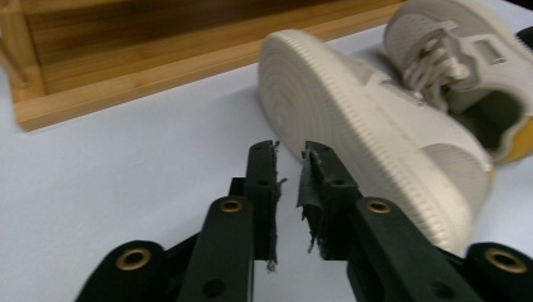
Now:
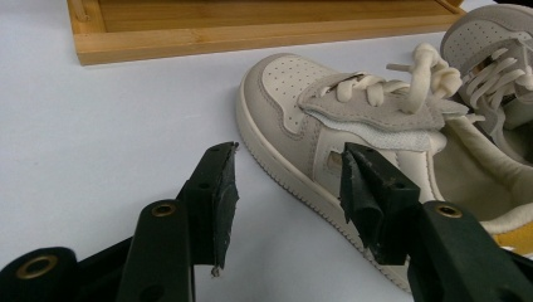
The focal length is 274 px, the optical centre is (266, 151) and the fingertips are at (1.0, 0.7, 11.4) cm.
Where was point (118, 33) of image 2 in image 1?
[58, 93]
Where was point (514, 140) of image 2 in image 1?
[465, 122]
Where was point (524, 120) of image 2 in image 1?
[466, 105]
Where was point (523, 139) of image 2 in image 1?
[473, 120]
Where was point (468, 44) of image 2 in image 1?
[405, 38]
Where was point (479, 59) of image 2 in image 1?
[415, 52]
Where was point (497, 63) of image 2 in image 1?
[430, 55]
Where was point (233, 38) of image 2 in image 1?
[172, 75]
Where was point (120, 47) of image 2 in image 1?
[59, 107]
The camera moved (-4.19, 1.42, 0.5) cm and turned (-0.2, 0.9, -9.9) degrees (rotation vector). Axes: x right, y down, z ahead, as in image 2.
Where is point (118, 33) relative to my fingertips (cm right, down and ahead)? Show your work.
In image 1: (58, 93)
Lens distortion: small
Without the rotation = (58, 93) rotated by (0.2, -0.9, 9.9) degrees = (64, 56)
Shift in x = 64 - 118 = -54 px
Pixels from centre = 64 - 266 = -202 px
Depth = (focal length × move right - pixels from centre × move ahead) / shift = (274 × (-4.19) - (-202) × 0.5) / (-54) = (-1148.06 - (-101)) / (-54) = -1047.06 / (-54) = 19.4 cm
Right of the camera = (x - centre x) × depth / focal length = (118 - 266) × 19.4 / 274 = -10.5 cm
Down from the camera = (y - centre y) × depth / focal length = (33 - 151) × 19.4 / 274 = -8.4 cm
Offset = (right, down, depth) - fingertips = (-10.5, -8.4, 19.4) - (1.0, 0.7, 11.4) = (-11.5, -9.1, 8.0) cm
Is that point where the fingertips would close? no
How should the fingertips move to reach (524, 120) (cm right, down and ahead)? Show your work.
In image 1: (466, 105)
Lens distortion: small
Without the rotation = (466, 105) rotated by (0.2, -0.9, 9.9) degrees = (464, 139)
Shift in x = 464 - 524 = -60 px
Pixels from centre = 464 - 266 = 198 px
Depth = (focal length × move right - pixels from centre × move ahead) / shift = (274 × (-4.19) - 198 × 0.5) / (-60) = (-1148.06 - 99) / (-60) = -1247.06 / (-60) = 20.8 cm
Right of the camera ≈ 19.8 cm
Down from the camera ≈ -2.4 cm
Offset = (right, down, depth) - fingertips = (19.8, -2.4, 20.8) - (1.0, 0.7, 11.4) = (18.8, -3.1, 9.4) cm
Is that point where the fingertips would close? no
